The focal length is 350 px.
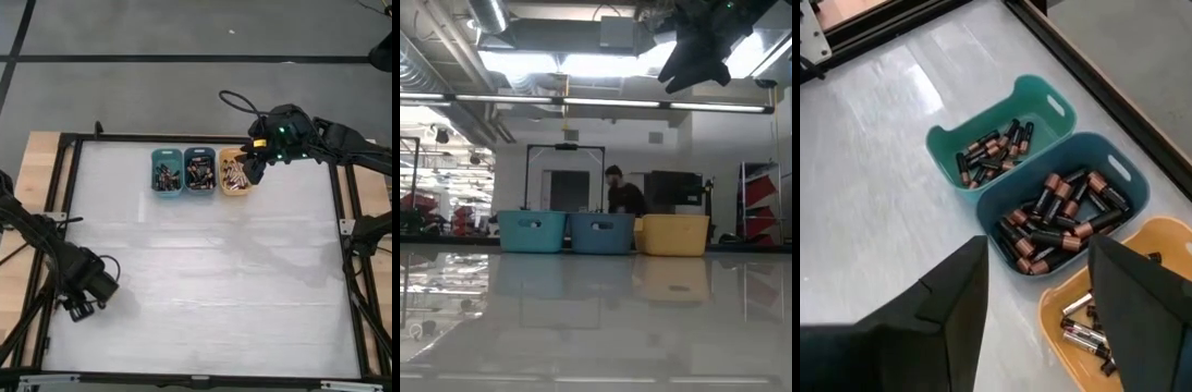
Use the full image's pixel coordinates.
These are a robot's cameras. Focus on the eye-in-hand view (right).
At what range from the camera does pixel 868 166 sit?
18.22 inches

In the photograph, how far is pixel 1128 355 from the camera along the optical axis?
79mm

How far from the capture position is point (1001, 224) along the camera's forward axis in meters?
0.367

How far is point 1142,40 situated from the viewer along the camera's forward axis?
62.60 inches

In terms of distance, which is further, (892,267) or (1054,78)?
(1054,78)

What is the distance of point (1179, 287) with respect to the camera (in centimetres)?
6.9

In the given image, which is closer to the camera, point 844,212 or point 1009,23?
point 844,212

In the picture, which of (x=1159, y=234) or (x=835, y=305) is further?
(x=835, y=305)

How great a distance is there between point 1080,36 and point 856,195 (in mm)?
1546

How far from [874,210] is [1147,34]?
1.640 meters

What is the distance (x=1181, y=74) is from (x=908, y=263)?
1510 mm

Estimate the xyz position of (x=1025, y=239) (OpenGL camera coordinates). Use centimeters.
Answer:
(3.0, -4.4, -35.4)

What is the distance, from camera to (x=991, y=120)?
17.05 inches

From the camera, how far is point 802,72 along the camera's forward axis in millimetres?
551

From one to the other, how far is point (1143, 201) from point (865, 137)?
0.364 metres

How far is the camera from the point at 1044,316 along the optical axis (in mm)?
298

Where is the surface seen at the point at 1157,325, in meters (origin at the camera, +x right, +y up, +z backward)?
(0.031, -0.025, -0.066)
